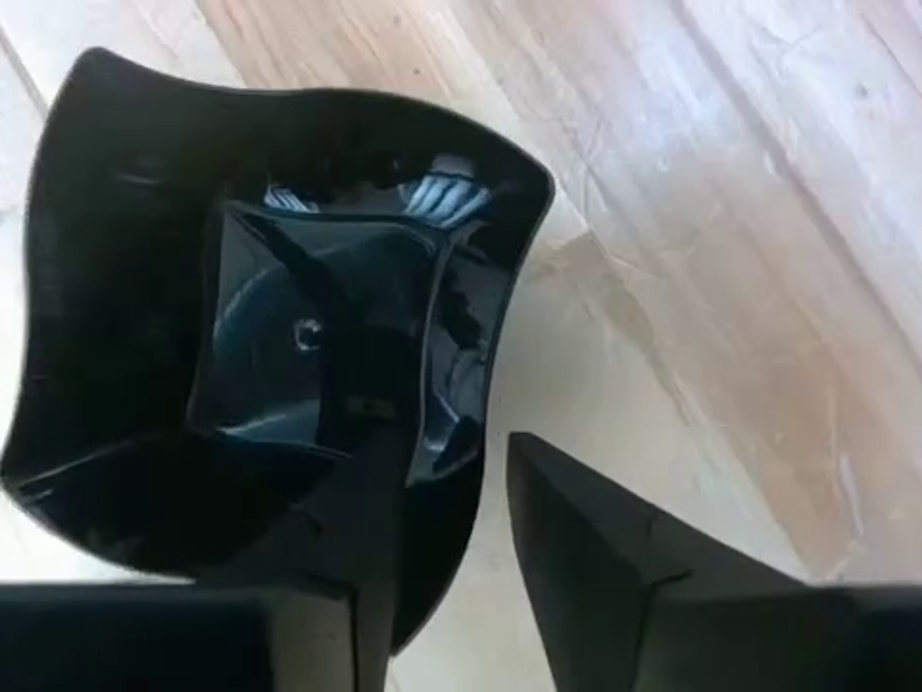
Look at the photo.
The TCP must translate sideways to align with the plate at (291,327), by 1.2 in left.
The remaining forward travel before the fingers are even with the plate at (291,327) is 0.6 in.
In this camera frame, the fingers aim at the plate at (291,327) once they move up.
